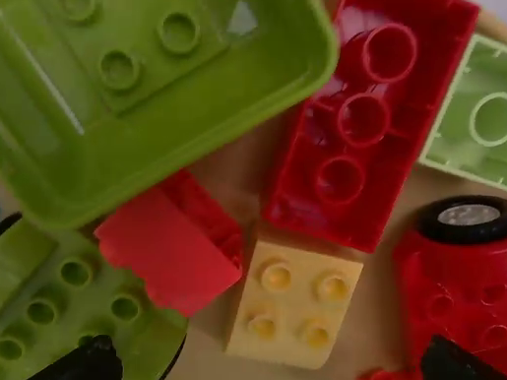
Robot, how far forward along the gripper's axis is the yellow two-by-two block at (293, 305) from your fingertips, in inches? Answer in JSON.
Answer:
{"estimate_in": 0.9}
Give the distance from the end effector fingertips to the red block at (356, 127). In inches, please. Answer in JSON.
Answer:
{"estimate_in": 2.4}
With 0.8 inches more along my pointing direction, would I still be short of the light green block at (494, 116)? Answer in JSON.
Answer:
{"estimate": true}
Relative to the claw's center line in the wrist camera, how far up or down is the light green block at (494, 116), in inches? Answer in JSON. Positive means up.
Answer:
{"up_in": 2.1}
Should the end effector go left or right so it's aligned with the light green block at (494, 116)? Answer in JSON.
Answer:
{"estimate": "right"}
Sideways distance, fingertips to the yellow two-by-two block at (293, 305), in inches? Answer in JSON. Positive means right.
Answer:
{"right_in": 0.3}
